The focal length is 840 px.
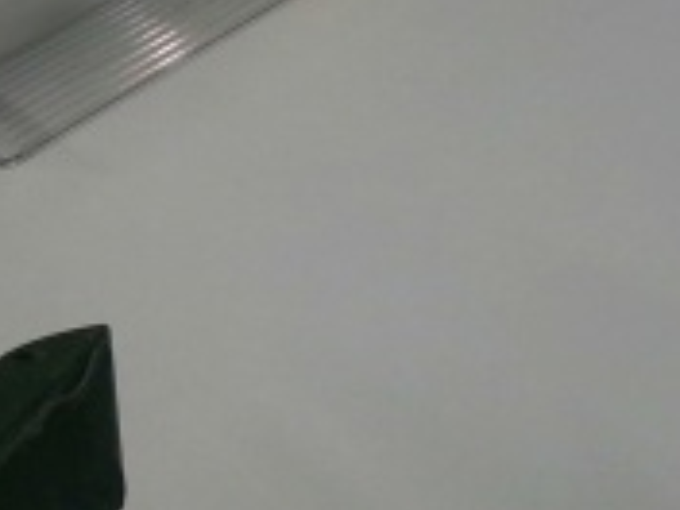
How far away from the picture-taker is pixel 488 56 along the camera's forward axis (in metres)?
0.34

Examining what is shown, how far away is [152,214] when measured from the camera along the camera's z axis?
1.007 ft

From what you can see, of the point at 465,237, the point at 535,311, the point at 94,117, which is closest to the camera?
the point at 535,311

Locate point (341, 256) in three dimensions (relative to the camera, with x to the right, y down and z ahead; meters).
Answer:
(0.001, 0.001, 0.269)

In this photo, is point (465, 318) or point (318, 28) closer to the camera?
point (465, 318)

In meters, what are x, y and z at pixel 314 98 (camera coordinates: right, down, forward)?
(-0.010, -0.062, 0.343)

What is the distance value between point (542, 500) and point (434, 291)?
77 mm

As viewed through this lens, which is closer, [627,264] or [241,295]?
[627,264]

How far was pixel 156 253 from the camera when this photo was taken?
0.29m

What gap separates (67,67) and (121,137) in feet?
0.25

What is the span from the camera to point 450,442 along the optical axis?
0.21 meters

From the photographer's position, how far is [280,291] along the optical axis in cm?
26.3

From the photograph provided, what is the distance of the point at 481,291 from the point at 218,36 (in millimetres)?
212

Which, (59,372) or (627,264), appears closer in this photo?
(59,372)

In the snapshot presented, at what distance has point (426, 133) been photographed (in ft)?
1.02

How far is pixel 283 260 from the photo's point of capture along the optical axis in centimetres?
27.3

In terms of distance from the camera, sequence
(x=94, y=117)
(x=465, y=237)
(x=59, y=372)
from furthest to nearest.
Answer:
(x=94, y=117) → (x=465, y=237) → (x=59, y=372)

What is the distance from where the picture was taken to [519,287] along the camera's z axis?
0.24 metres

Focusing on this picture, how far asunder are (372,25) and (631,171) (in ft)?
0.50

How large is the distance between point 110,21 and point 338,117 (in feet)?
0.55

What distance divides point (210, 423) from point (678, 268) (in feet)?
0.45

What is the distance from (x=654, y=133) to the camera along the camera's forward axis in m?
0.28

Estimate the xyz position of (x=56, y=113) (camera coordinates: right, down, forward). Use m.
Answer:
(-0.123, -0.061, 0.375)
